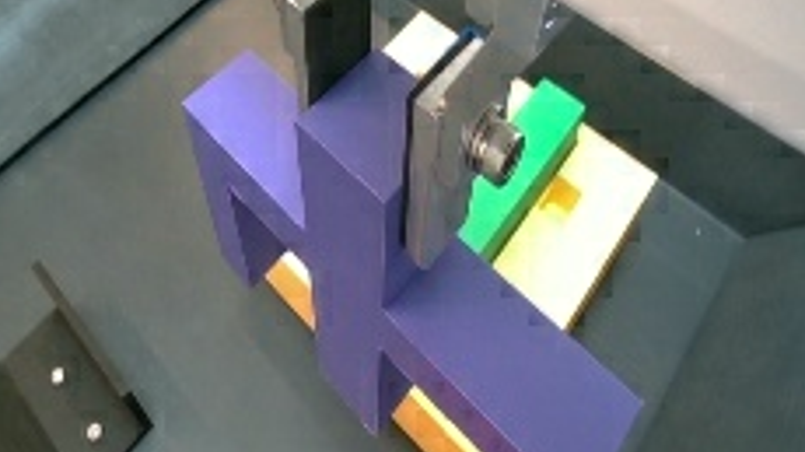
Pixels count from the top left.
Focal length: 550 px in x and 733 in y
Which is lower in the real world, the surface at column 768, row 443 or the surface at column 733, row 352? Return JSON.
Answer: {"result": "surface at column 733, row 352"}
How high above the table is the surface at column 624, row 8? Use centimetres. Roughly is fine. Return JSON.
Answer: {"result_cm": 33}
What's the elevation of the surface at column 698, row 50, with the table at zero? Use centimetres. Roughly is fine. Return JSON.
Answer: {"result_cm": 33}
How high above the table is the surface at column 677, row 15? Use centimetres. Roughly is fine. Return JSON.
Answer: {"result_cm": 34}
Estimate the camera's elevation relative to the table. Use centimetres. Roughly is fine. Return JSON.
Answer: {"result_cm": 38}
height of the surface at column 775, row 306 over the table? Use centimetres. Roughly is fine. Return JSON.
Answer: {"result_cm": 4}
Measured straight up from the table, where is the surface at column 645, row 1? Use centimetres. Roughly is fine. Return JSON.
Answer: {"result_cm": 34}
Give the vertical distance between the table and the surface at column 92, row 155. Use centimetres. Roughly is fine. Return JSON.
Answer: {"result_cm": 0}
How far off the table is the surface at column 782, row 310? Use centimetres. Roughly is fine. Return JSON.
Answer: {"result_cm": 5}
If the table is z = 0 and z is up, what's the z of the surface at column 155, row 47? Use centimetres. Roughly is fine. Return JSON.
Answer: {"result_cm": 0}
